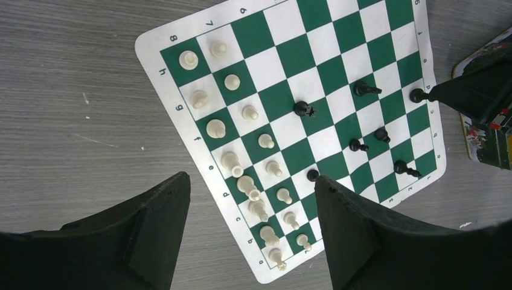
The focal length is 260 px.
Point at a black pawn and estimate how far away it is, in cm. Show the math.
Pixel: (363, 89)
Edge pixels: (354, 88), (378, 88)
Size in pixels = 378 - 354 = 24 px
Real size ≈ 2.7 cm
Distance = focal length · real size / size in pixels = 260 · 2.7 / 24 = 29.2 cm
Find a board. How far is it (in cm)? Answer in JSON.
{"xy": [310, 45], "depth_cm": 28.8}
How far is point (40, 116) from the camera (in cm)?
23.0
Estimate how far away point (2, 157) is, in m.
0.23
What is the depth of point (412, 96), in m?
0.35
